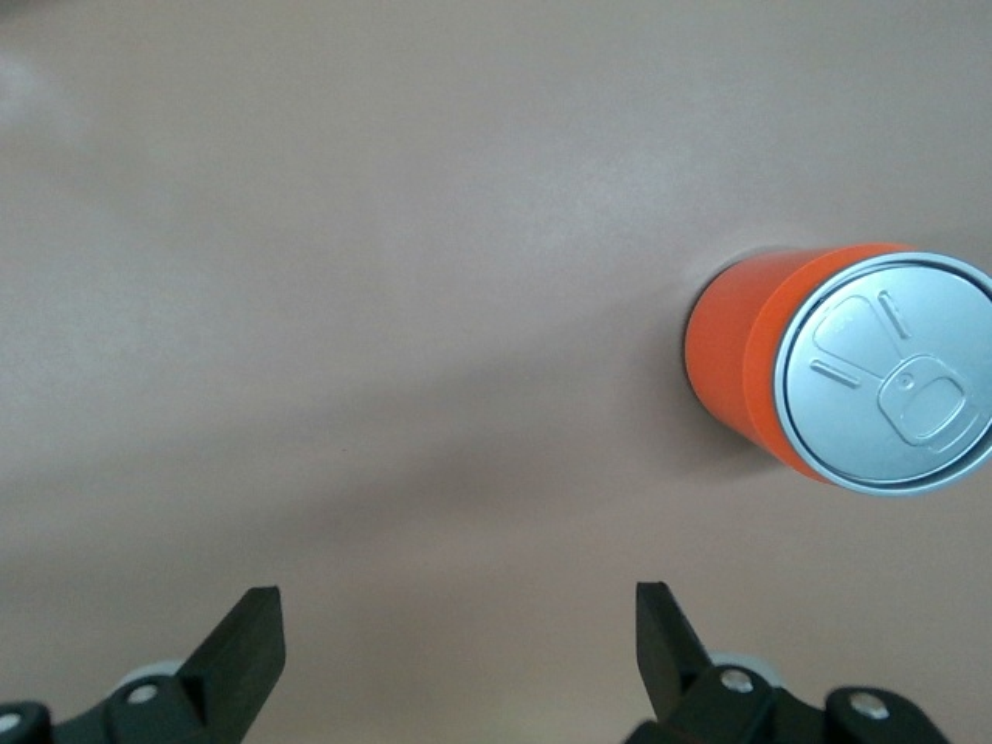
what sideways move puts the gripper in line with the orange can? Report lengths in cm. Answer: right: 24.3
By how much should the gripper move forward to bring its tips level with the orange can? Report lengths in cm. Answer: 23.6
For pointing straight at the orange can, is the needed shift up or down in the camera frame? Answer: up
